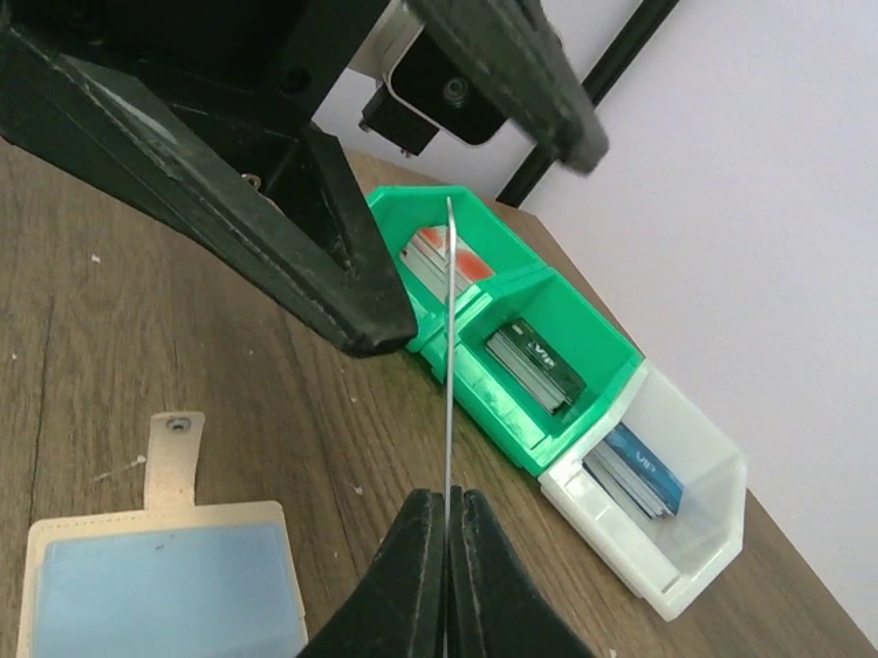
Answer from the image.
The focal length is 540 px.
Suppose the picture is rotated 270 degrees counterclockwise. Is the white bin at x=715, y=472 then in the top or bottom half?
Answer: bottom
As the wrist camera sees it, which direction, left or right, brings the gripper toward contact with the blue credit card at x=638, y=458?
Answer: right
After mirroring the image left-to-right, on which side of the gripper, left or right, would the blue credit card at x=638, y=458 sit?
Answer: left
